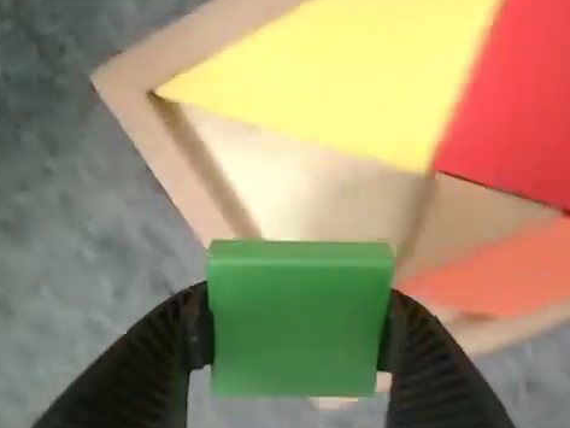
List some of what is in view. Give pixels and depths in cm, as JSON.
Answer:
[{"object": "red triangle", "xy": [546, 98], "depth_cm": 12.9}, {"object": "yellow triangle", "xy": [377, 63], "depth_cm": 12.8}, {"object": "square wooden tray", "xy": [154, 151], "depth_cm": 14.0}]

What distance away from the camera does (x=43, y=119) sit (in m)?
0.146

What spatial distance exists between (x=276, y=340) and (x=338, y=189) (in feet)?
0.152

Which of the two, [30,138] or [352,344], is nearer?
[352,344]

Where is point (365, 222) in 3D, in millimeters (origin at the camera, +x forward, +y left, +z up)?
(150, -22, -2)

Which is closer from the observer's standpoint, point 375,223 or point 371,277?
point 371,277

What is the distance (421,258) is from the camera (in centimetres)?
14.8

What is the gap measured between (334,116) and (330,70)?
0.036 ft

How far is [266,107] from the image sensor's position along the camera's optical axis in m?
0.134

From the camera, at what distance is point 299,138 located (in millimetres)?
142

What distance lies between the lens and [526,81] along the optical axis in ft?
0.419

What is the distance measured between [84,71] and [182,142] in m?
0.030

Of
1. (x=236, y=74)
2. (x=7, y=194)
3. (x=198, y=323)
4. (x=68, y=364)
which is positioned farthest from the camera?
(x=68, y=364)

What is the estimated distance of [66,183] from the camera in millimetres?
154

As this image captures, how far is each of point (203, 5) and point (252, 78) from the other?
2.1 cm

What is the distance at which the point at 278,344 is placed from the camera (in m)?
0.122

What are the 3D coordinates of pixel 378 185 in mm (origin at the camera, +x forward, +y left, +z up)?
(144, -25, 8)

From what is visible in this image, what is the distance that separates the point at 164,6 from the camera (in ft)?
0.432
